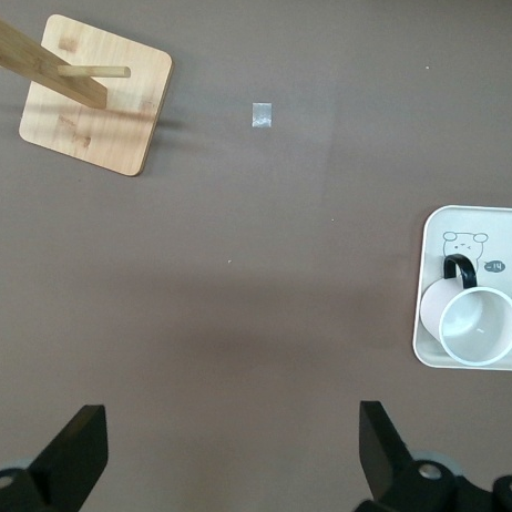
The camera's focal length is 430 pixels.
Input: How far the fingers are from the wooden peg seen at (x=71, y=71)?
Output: Approximately 36.6 centimetres
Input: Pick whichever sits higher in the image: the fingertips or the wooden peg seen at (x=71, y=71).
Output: The wooden peg seen at (x=71, y=71)
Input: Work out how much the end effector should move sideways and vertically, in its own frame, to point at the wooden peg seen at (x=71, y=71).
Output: 16.8 centimetres left, then 20.8 centimetres up
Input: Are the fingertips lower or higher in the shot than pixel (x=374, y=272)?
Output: Lower
